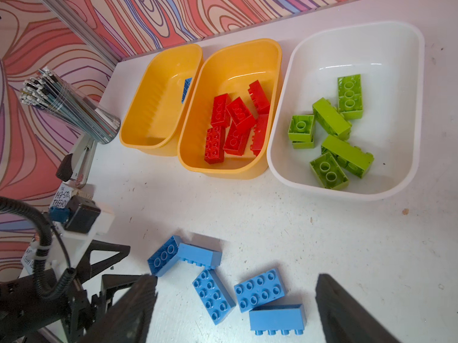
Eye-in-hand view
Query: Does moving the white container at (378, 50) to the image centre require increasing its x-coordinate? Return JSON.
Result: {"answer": "no"}
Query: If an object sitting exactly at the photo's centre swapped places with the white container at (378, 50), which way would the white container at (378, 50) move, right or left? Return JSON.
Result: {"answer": "left"}
